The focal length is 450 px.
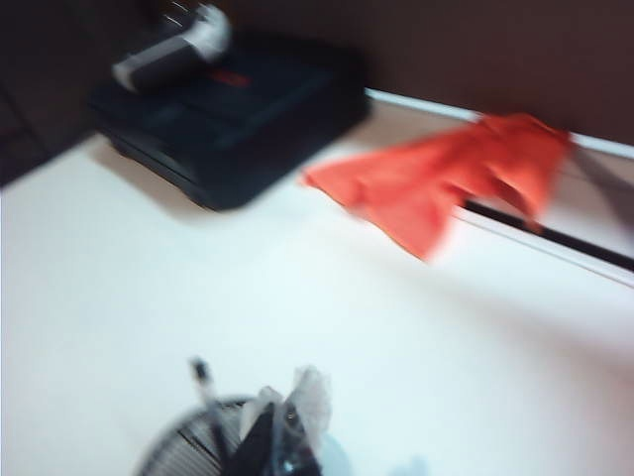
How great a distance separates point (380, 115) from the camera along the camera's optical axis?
0.625 m

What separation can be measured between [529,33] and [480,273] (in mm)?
232

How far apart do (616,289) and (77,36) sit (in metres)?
2.529

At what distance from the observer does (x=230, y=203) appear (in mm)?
528

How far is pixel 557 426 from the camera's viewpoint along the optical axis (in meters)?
0.288

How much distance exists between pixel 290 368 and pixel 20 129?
2378mm

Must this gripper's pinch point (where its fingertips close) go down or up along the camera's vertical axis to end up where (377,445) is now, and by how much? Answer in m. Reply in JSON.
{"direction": "down", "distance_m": 0.104}

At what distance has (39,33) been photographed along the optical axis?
2065 mm

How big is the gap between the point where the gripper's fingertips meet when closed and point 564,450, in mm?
258

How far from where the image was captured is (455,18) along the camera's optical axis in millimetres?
470

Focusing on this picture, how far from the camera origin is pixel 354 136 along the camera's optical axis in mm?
601

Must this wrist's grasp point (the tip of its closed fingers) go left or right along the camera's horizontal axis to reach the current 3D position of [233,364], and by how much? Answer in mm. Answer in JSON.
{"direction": "left", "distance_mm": 66}

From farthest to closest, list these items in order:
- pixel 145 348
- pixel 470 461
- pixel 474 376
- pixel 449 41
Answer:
pixel 449 41, pixel 145 348, pixel 474 376, pixel 470 461

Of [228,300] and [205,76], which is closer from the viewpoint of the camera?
[228,300]

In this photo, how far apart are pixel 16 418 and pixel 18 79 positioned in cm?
220.8

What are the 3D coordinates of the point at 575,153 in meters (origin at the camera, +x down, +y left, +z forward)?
(-0.086, -0.260, 0.466)

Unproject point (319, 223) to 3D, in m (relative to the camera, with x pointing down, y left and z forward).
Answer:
(-0.014, 0.003, 0.486)

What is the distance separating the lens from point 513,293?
36.7cm

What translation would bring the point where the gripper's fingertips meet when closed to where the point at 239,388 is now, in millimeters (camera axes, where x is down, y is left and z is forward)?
(84, 58, 266)

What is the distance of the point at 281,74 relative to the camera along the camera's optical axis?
575 millimetres

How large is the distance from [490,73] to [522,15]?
0.073 metres

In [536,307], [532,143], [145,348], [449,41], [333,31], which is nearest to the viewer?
[536,307]

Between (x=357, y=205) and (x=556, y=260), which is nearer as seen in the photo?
(x=556, y=260)

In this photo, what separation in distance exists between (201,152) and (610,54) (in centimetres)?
39.3

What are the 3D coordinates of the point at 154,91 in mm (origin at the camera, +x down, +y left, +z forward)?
(-199, 231, 621)

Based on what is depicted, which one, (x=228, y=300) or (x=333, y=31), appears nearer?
(x=228, y=300)

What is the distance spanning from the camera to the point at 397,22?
20.71 inches
